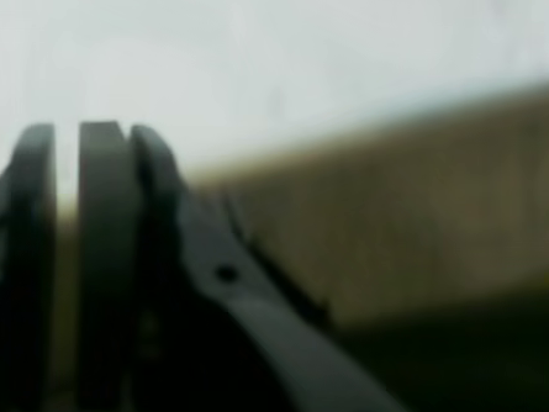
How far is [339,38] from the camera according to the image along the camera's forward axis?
0.590ft

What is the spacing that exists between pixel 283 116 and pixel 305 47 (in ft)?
0.064

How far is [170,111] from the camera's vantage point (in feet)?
0.552

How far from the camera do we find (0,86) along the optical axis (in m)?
0.162

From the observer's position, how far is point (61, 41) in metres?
0.168

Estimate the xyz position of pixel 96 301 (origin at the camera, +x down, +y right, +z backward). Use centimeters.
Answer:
(1.3, -2.4, -9.0)

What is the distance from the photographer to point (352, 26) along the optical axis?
0.594 feet

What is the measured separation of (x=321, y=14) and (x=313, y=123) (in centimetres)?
2.9

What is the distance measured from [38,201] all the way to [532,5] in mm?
146

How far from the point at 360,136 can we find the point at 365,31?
0.089 feet

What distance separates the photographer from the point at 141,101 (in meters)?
0.168

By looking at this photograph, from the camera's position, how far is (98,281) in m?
0.090

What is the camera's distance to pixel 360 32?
18.1cm

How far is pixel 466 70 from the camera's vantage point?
0.602 ft

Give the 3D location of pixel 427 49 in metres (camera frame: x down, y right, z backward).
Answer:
(-0.039, 0.036, -0.183)

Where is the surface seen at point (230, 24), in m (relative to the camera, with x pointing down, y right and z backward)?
(-0.047, -0.012, -0.176)
